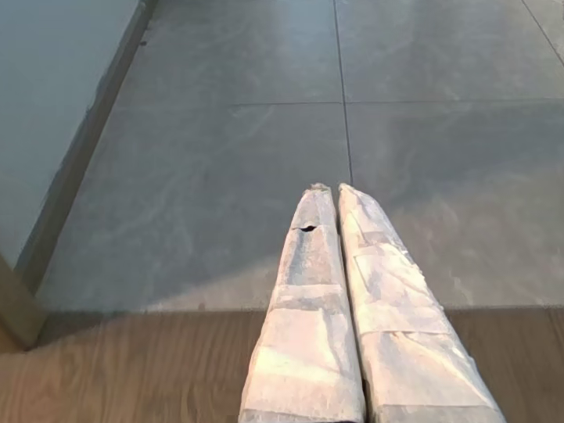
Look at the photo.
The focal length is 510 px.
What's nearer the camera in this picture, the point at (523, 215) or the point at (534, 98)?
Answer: point at (523, 215)
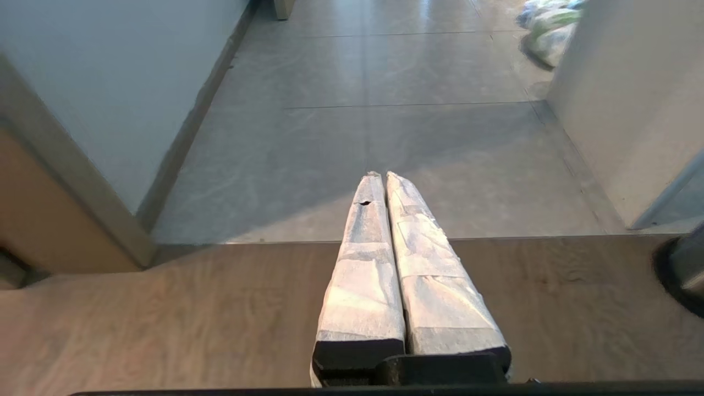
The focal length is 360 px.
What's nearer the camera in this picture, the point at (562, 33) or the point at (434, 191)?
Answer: point at (434, 191)
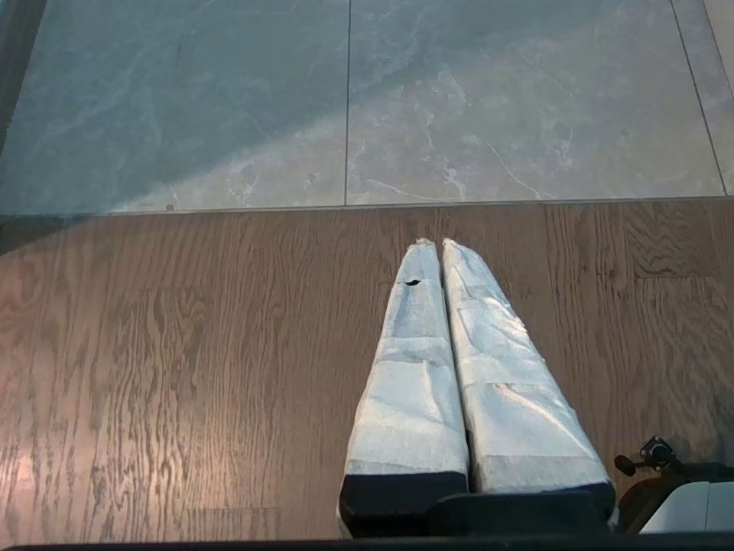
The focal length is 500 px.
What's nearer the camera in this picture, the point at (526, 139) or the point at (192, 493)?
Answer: point at (192, 493)
